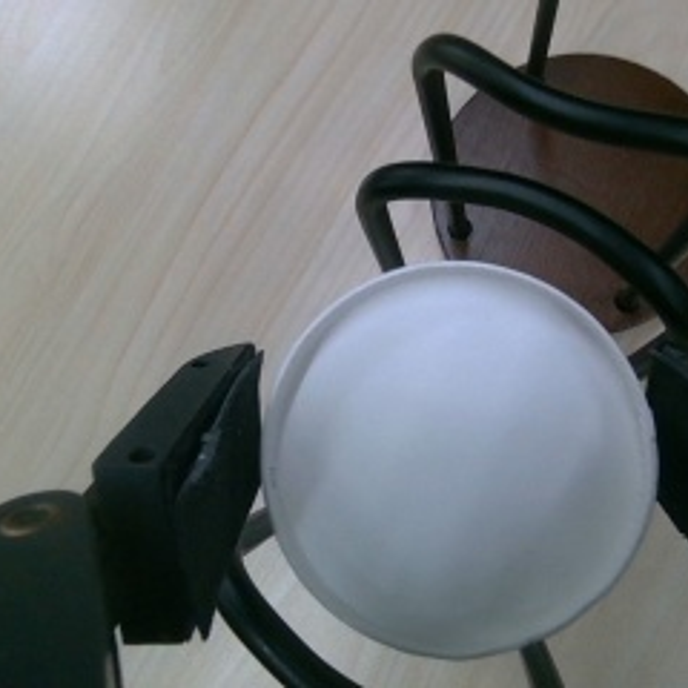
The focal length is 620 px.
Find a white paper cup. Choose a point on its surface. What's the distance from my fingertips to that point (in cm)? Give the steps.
Where the fingertips would meet: at (446, 385), depth: about 11.4 cm
White paper cup: at (462, 460), depth: about 8.2 cm
Forward = object depth - fingertip depth = 8.2 - 11.4 = -3.2 cm
Right of the fingertips: about 0.0 cm
Down from the fingertips: about 0.8 cm
Total distance = sqrt(forward^2 + right^2 + down^2) = sqrt((-3.2)^2 + 0.0^2 + 0.8^2) = 3.3 cm
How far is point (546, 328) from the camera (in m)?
0.084
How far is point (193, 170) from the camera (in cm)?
25.7
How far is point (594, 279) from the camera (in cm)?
21.8
